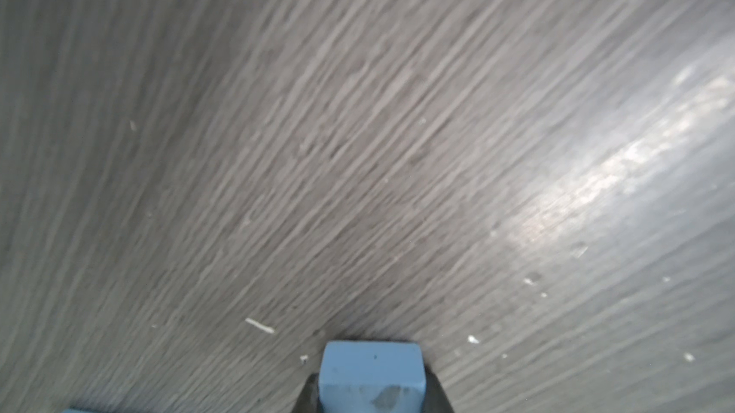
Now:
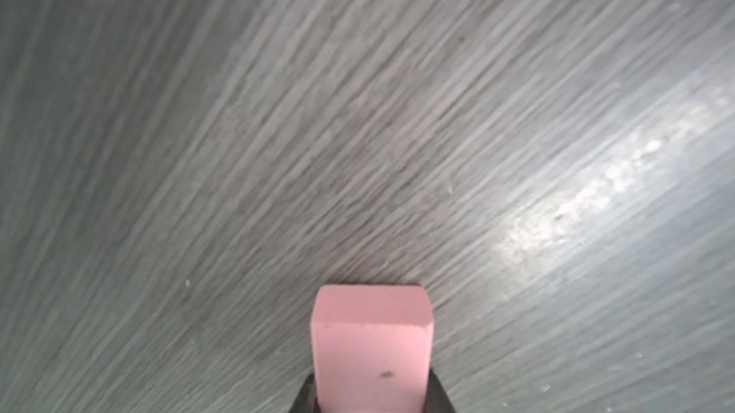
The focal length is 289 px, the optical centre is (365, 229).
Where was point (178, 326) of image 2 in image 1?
[134, 195]
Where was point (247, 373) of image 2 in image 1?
[216, 257]
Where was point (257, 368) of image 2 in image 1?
[227, 249]
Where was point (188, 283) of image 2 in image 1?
[137, 130]
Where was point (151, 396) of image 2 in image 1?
[117, 296]
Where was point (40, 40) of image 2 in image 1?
out of view
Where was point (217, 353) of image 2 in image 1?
[180, 231]
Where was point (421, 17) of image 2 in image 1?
out of view
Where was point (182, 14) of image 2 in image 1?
out of view
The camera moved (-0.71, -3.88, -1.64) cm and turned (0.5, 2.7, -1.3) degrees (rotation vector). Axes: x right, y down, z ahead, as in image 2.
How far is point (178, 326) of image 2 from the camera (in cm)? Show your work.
In image 1: (134, 195)
Lens distortion: small
With the camera's turn undone = (134, 195) rotated by (-0.5, -2.7, 1.3) degrees = (112, 191)
Disparity in y = 191 − 326 = -135 px
Pixels from centre = 191 − 229 = -38 px
Depth = (focal length × move down − pixels from centre × move ahead) / disparity = (289 × (-3.88) − (-38) × (-1.64)) / (-135) = (-1121.32 − 62.32) / (-135) = -1183.64 / (-135) = 8.8 cm
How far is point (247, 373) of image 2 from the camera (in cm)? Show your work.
In image 1: (216, 257)
Lens distortion: small, but non-square pixels can throw off triangulation
Depth by eye ≈ 9.8 cm
